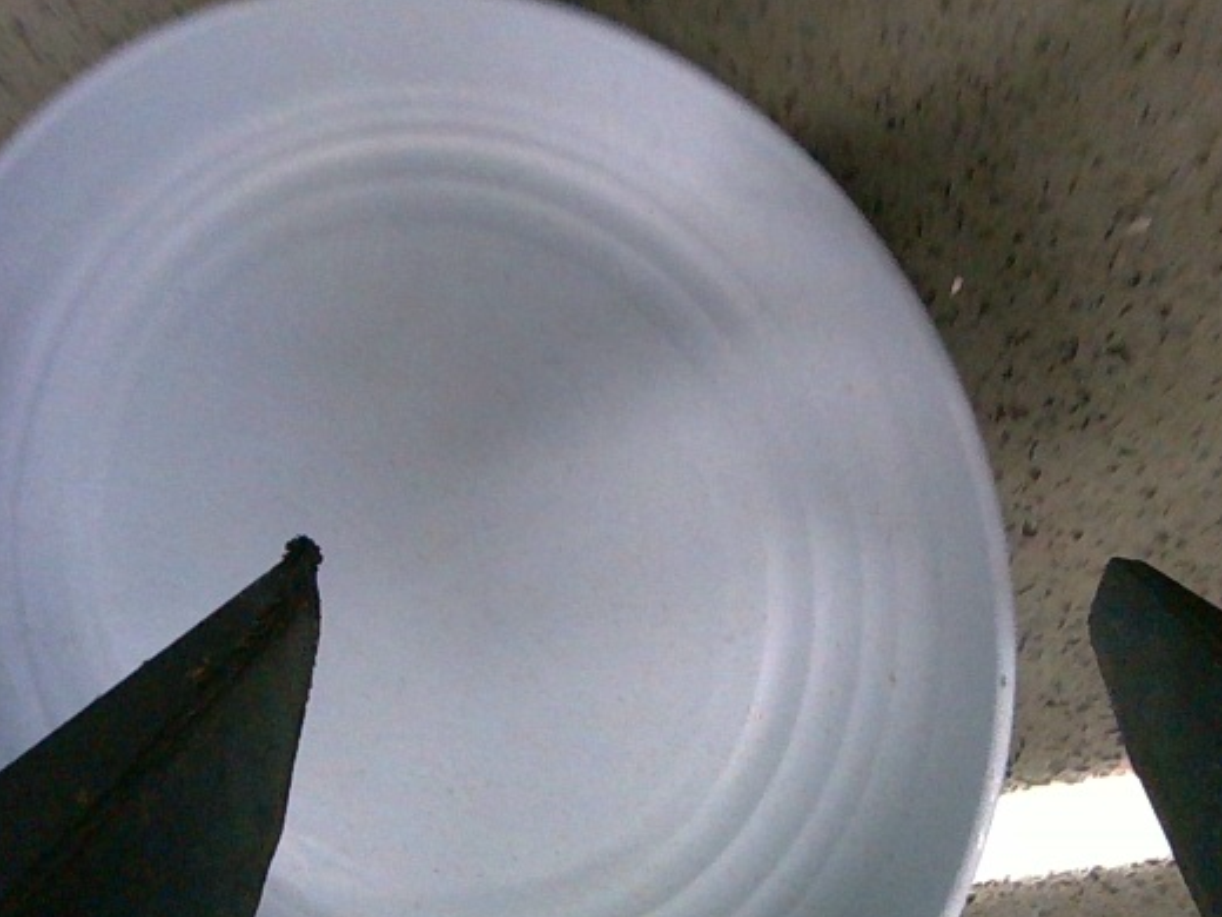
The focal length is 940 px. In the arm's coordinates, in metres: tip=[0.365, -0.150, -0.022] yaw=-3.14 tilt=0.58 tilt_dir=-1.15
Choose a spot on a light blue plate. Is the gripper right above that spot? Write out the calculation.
Light blue plate: pixel (433, 438)
Going straight down, the gripper lands at: (758, 505)
Offset right in the image ≈ -0.061 m
Offset up in the image ≈ 0.009 m
Image right, in the arm's axes = (cos(yaw), sin(yaw)) = (cos(-3.14), sin(-3.14)) = (-1.000, -0.002)
Image up, in the arm's axes = (-sin(yaw), cos(yaw)) = (0.002, -1.000)
Move = offset right * image right + offset up * image up = -0.061 * (-1.000, -0.002) + 0.009 * (0.002, -1.000) = (0.061, -0.009) m
Goal = tip + move = (0.365, -0.150) + (0.061, -0.009) = (0.426, -0.159) m
Distance to move = sqrt(0.061^2 + (-0.009)^2) = 0.062 m
Lined up (within 0.02 m)? 0.062 >= 0.02, so no
